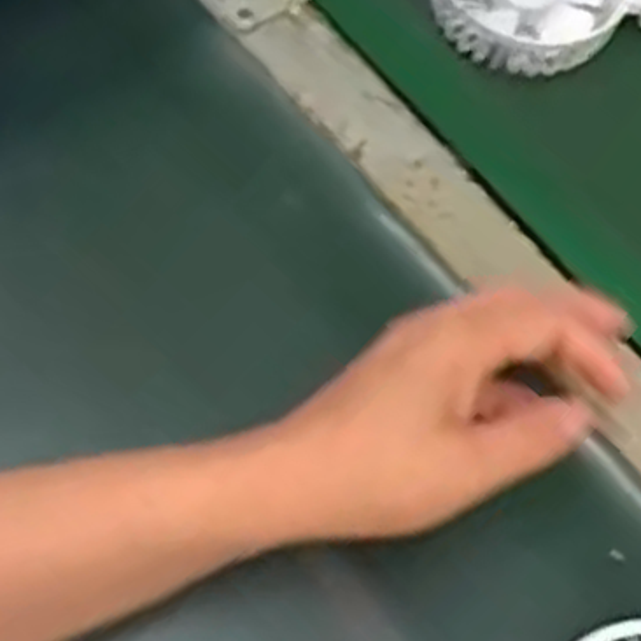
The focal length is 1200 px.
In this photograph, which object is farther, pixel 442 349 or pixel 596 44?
pixel 596 44

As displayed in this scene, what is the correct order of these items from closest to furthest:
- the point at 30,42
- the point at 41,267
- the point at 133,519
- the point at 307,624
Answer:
the point at 133,519, the point at 307,624, the point at 30,42, the point at 41,267

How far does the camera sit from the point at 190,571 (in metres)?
0.41

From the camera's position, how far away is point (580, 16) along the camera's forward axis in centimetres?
55.7

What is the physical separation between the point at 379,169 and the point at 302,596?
19.5 centimetres

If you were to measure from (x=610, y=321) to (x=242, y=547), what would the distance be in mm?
172

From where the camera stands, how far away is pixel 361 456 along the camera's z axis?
0.40 metres

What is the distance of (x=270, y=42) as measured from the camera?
0.55 metres

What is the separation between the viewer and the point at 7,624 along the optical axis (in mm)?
386

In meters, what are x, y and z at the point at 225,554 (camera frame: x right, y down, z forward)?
(-0.033, 0.080, 0.406)

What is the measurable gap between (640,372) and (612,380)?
0.05 m

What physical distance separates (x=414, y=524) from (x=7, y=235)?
26.7 cm

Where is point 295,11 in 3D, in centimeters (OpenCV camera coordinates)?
(-1.2, -14.0, 54.9)

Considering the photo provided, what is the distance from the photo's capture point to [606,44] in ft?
1.82

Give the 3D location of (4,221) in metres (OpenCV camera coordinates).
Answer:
(-0.149, -0.047, 0.563)

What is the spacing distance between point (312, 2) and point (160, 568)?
283 mm

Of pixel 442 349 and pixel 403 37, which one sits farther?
pixel 403 37

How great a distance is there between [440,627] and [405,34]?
0.891 ft

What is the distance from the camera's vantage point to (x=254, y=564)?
43.1cm

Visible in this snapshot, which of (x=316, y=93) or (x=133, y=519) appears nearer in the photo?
(x=133, y=519)

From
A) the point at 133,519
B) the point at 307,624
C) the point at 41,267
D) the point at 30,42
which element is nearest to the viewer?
the point at 133,519

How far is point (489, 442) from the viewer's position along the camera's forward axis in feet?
1.34

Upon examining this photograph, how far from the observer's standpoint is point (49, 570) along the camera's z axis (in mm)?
375
